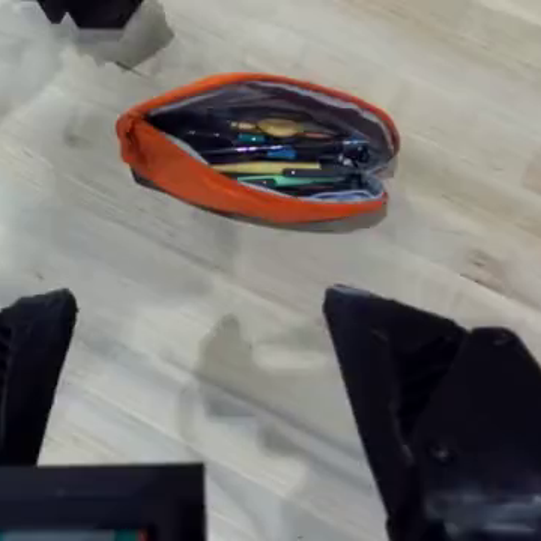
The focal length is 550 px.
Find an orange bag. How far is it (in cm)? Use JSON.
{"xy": [164, 160], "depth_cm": 42.8}
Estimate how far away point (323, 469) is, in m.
0.467
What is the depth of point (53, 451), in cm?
49.5
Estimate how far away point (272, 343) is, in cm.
48.0
